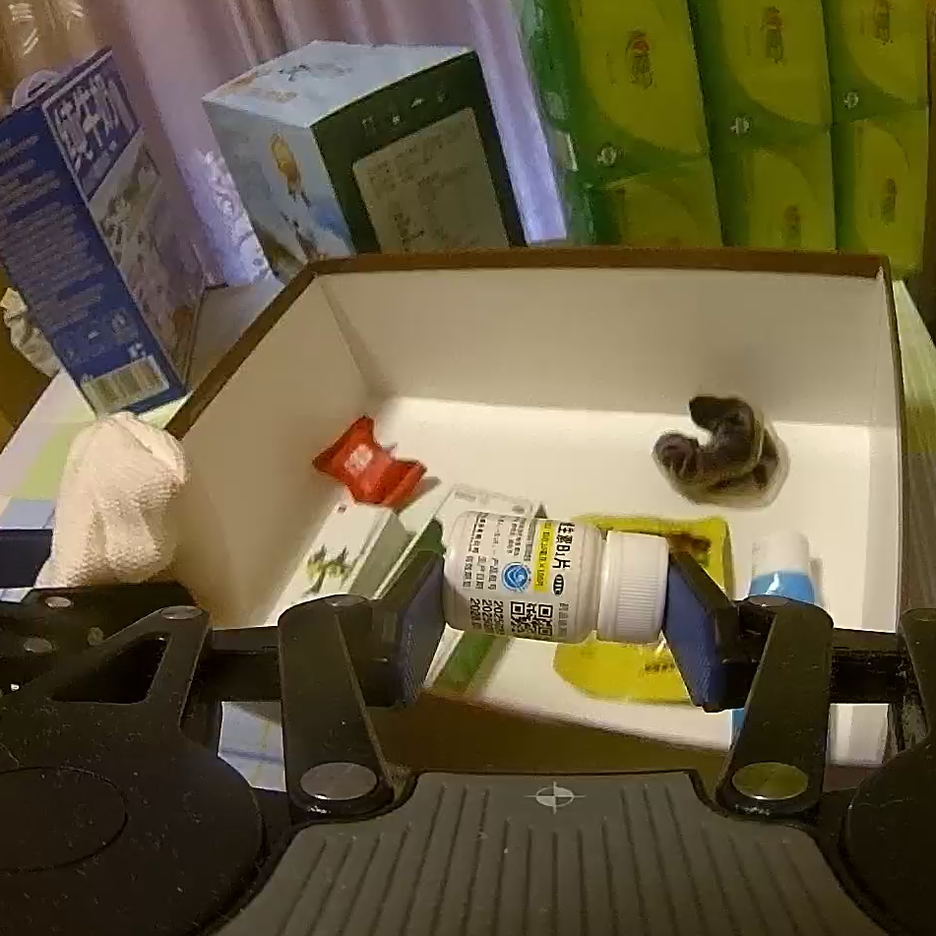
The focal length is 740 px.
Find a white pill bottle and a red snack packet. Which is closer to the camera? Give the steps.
White pill bottle: at (519, 575), depth ≈ 13.0 cm
Red snack packet: at (377, 477), depth ≈ 42.1 cm
Depths: 13.0 < 42.1
Closer: white pill bottle
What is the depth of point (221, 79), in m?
1.33
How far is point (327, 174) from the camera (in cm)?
41.5
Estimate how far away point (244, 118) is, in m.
0.48
